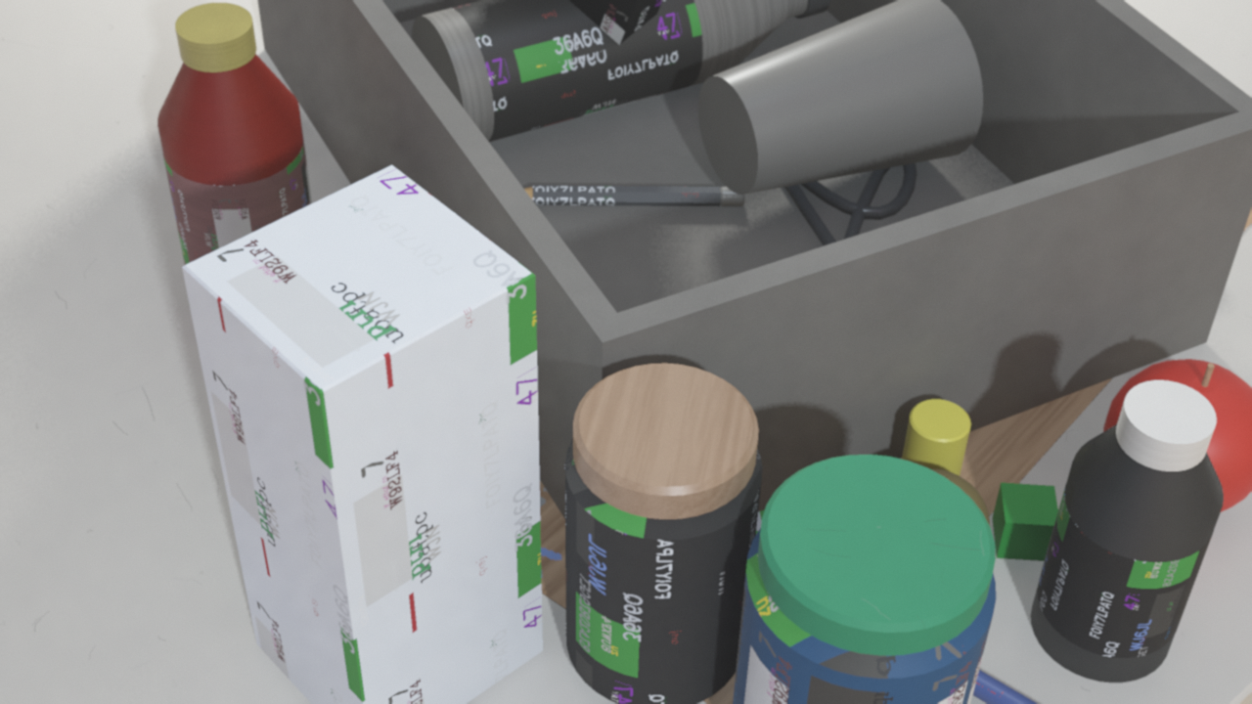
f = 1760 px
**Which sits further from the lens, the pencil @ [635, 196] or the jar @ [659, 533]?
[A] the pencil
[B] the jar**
A

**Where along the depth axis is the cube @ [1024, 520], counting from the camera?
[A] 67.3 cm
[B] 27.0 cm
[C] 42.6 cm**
A

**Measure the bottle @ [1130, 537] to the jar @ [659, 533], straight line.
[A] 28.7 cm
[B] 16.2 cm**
B

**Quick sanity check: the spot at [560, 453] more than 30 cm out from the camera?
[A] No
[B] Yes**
B

